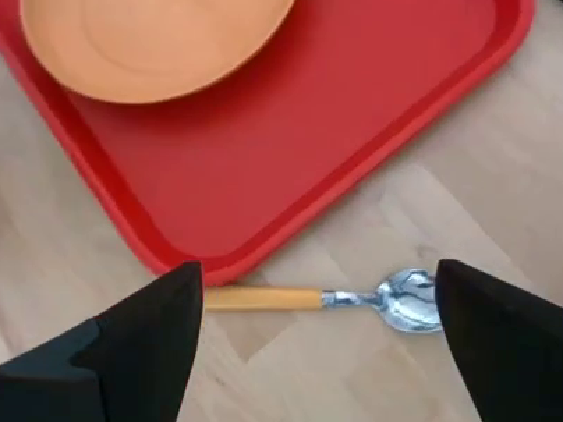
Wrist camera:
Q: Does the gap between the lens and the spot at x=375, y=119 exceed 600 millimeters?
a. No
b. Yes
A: a. No
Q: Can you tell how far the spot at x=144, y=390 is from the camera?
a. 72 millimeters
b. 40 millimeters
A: a. 72 millimeters
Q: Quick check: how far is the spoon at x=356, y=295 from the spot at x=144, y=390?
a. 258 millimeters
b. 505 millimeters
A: a. 258 millimeters
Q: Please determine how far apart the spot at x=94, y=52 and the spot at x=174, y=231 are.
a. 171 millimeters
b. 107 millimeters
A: a. 171 millimeters
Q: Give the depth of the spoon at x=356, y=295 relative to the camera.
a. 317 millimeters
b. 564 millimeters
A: a. 317 millimeters
